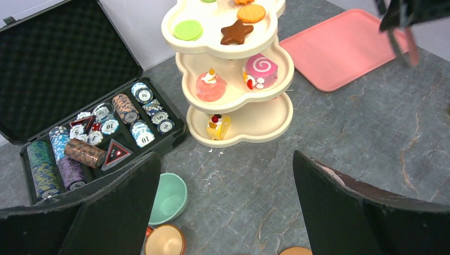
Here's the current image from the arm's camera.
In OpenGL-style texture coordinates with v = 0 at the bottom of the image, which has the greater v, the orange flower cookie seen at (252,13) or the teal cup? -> The orange flower cookie.
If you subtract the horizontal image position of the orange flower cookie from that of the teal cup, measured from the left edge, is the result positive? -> No.
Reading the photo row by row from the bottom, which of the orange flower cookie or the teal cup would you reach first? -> The teal cup.
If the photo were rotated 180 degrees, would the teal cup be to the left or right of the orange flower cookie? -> Right.
